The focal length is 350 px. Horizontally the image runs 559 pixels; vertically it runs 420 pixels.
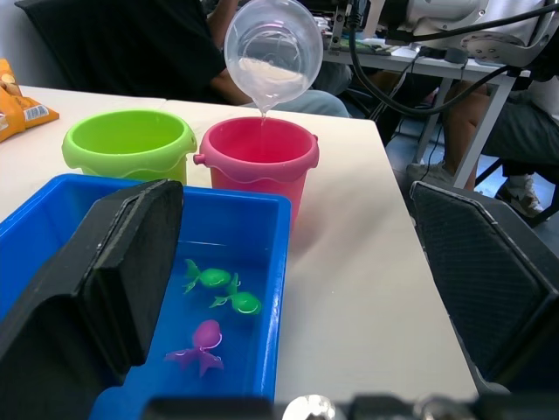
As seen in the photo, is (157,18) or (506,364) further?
(157,18)

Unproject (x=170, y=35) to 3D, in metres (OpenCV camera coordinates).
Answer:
(-0.265, -0.427, 0.844)

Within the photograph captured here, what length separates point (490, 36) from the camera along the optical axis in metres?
0.311

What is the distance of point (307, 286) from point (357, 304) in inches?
1.84

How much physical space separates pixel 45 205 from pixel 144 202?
9.76 inches

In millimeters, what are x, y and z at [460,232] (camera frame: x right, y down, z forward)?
(41, 5, 76)

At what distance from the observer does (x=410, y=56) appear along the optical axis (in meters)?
1.055

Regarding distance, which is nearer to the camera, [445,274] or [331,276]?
[445,274]

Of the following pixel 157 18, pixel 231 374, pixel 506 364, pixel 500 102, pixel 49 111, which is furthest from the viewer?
pixel 500 102

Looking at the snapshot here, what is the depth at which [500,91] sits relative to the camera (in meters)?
1.078

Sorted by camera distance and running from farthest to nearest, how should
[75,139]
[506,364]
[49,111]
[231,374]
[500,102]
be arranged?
[500,102] > [49,111] > [75,139] > [231,374] > [506,364]

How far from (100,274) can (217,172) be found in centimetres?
26.9

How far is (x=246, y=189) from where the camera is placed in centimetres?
30.8

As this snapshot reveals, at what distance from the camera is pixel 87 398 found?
0.062 metres

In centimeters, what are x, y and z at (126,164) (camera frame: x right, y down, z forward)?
(-13.0, -3.7, 29.4)

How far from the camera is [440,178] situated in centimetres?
151.2

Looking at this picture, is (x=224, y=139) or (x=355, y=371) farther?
(x=224, y=139)

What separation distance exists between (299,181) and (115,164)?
0.162 meters

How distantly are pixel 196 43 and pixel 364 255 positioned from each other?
0.747 metres

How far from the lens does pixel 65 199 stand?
28.6 centimetres

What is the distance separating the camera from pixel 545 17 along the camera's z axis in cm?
29.8

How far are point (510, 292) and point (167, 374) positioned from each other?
213mm

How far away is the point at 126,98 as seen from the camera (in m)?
0.677
